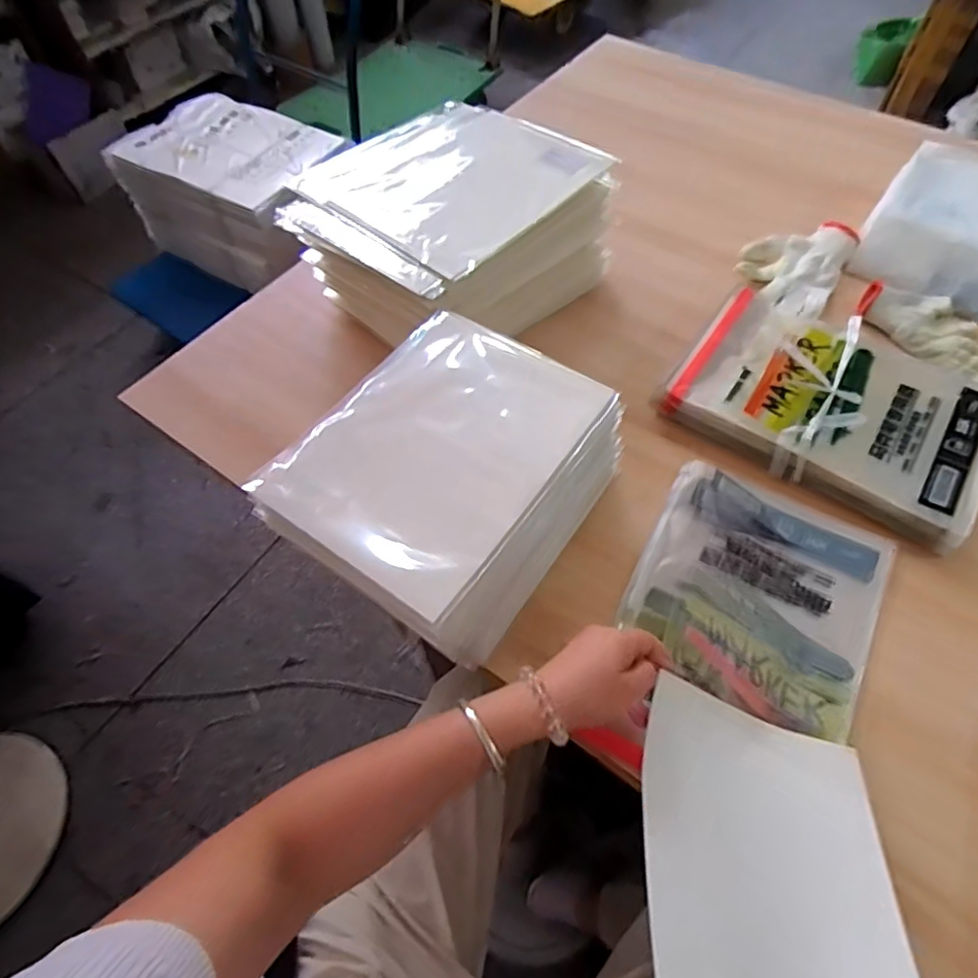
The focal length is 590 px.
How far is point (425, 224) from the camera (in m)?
0.694
